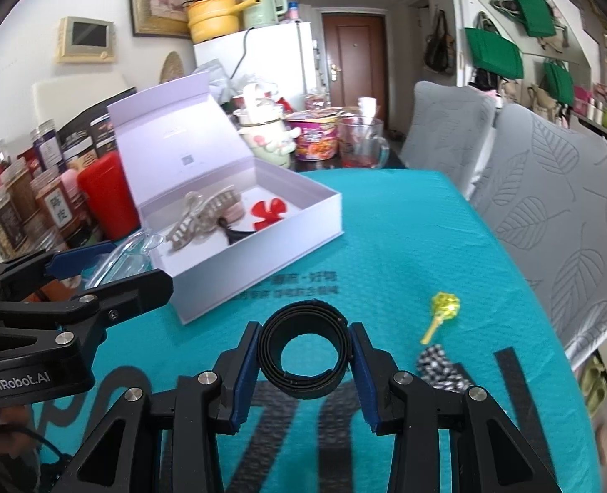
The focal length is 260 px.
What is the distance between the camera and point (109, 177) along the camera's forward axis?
1.104 feet

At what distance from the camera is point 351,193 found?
1.301 feet

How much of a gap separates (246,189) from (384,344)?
0.36 metres

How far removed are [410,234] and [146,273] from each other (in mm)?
296

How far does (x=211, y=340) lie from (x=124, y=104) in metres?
0.47

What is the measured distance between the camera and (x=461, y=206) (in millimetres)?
332

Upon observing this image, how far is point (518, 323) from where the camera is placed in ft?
0.59

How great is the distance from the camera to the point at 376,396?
0.215 feet

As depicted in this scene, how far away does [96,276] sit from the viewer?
0.11 m

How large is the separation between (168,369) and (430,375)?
22.2 cm

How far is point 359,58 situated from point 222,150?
3782mm

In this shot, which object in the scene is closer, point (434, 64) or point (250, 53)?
point (250, 53)

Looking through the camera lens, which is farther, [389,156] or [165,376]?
[389,156]

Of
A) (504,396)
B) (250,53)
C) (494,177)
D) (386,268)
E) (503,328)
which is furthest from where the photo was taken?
(250,53)

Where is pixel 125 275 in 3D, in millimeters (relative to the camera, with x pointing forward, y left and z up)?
(118, 100, -15)

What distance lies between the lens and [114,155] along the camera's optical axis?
0.34 meters

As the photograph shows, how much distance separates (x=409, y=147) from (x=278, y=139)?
63.5cm

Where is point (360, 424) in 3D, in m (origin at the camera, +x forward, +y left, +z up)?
(0.148, -0.041, -0.127)

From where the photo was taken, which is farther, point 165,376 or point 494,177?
point 494,177

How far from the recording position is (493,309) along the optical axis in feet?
0.66

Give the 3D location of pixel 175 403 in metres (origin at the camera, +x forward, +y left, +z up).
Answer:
(0.059, 0.039, -0.046)

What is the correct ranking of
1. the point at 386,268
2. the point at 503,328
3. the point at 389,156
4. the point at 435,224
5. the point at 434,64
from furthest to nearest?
1. the point at 434,64
2. the point at 389,156
3. the point at 435,224
4. the point at 386,268
5. the point at 503,328

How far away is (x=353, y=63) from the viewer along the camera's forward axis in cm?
303.3
